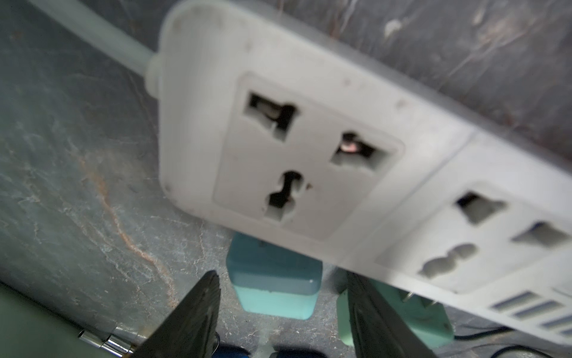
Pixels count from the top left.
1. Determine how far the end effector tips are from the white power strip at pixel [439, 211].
Around 7.3 centimeters to the white power strip at pixel [439, 211].
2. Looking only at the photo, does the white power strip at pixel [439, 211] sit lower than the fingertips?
No.
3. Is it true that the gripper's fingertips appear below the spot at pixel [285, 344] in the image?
No.
